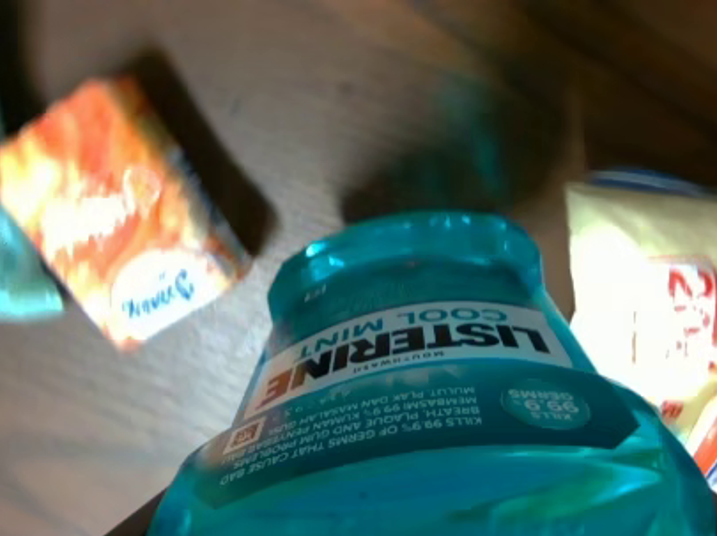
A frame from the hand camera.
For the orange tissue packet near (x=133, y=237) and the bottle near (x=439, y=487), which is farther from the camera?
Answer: The orange tissue packet
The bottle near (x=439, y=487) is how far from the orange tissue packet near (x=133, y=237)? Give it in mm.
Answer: Approx. 153 millimeters
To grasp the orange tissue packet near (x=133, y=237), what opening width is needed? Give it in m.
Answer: Approx. 0.071 meters
